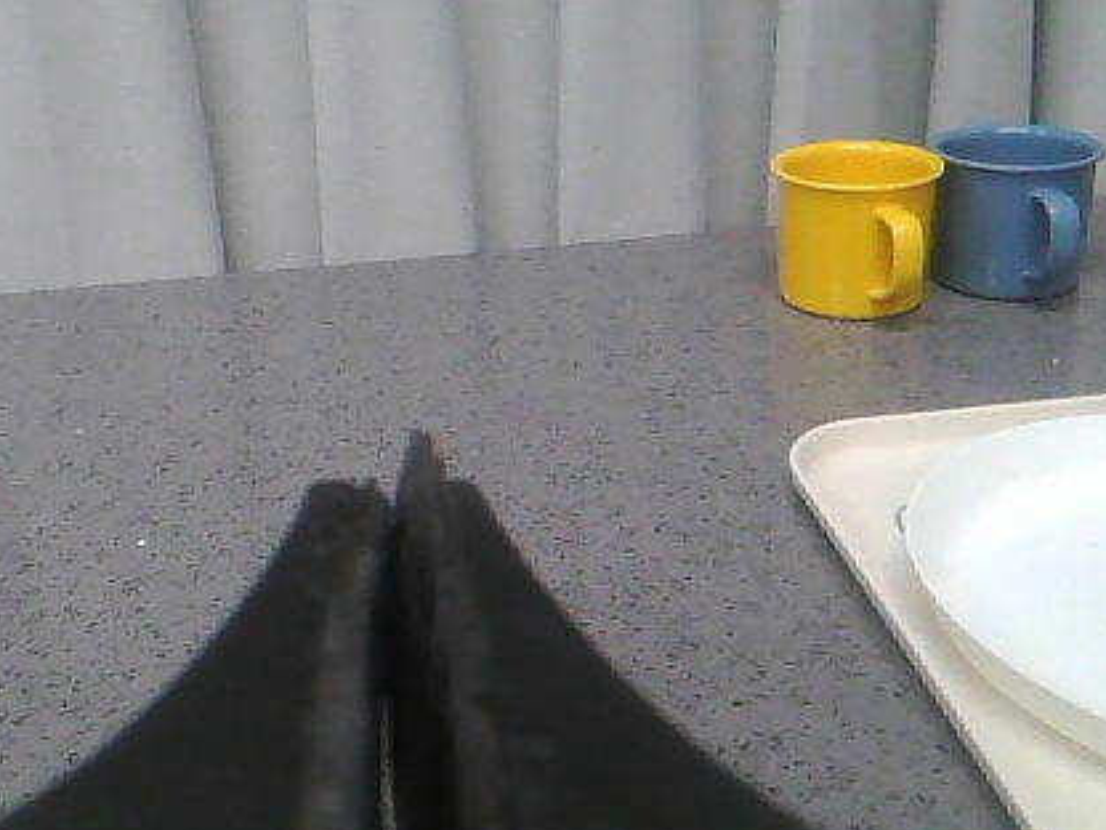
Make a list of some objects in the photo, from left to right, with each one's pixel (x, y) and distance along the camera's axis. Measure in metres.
yellow mug: [857, 216]; 0.604 m
blue mug: [1014, 203]; 0.613 m

